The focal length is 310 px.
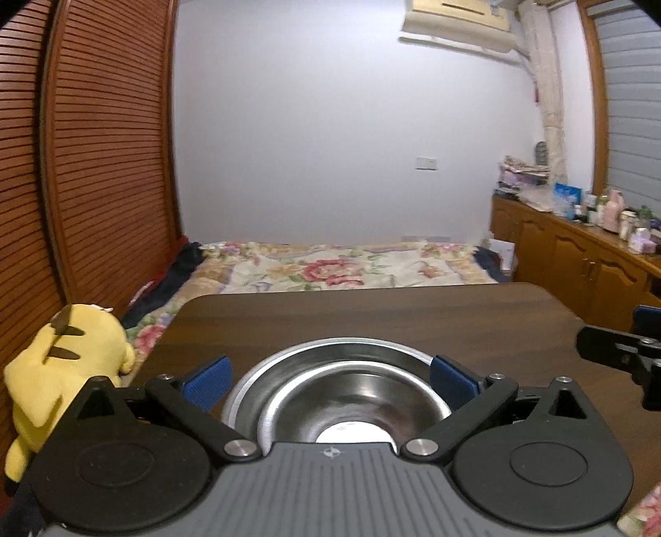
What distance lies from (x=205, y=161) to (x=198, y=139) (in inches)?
7.09

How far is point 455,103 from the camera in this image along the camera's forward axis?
183.2 cm

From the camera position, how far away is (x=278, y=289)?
3.625 feet

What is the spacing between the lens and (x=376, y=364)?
0.799ft

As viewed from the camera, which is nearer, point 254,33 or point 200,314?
point 200,314

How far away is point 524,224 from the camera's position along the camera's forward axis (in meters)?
1.711

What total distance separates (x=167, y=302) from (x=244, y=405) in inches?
33.05

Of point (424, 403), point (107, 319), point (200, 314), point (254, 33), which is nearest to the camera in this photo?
point (424, 403)

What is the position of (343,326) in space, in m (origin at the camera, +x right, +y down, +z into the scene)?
(0.011, 0.053, 0.416)

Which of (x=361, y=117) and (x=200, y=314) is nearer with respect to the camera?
(x=200, y=314)

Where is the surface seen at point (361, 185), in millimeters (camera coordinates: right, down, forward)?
(182, -712, 2080)

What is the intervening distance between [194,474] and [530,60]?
9.316ft

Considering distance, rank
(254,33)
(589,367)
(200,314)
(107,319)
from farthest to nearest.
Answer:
(254,33) → (107,319) → (200,314) → (589,367)

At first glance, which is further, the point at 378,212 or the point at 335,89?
the point at 378,212

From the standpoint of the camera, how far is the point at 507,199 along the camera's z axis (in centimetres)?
191.7

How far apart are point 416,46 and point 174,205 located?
1943 mm

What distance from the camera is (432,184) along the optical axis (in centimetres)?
208.2

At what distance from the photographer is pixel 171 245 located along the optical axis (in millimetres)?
1213

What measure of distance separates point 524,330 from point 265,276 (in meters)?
1.000

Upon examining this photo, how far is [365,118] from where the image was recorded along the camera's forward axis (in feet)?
6.192

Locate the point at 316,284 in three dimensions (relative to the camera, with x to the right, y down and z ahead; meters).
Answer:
(-0.071, -0.009, 1.153)

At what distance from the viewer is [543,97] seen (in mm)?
1496

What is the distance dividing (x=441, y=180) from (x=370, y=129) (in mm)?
631
